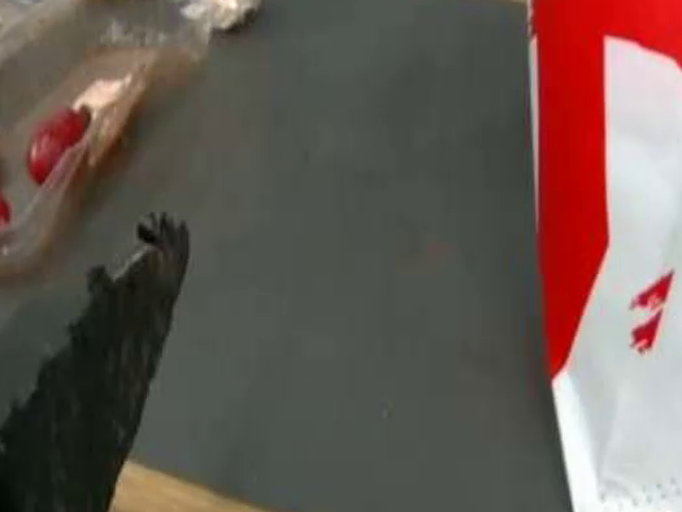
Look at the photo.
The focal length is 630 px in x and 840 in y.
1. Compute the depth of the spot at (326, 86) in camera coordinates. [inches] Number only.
16.8
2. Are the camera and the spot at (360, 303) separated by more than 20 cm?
Yes
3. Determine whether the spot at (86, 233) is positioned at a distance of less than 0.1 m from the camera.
No
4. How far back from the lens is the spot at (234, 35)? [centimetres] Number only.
47.0
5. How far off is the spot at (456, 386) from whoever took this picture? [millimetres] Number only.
269
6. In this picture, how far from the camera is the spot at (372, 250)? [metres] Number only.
0.324
